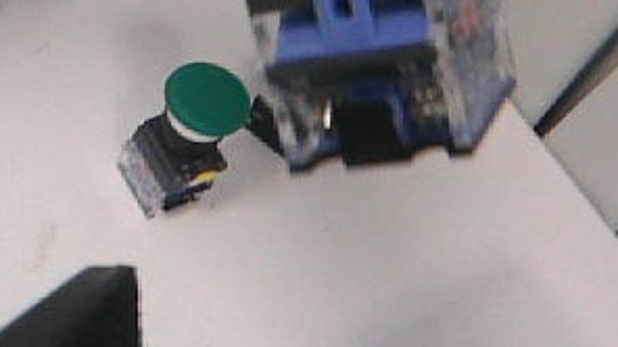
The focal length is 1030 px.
Find the true width of the green-capped button at <207, 97>. (Unit: centimetres) Round it.
4
Let me know the depth of the green-capped button at <207, 97>. (Unit: centimetres) Round it.
46
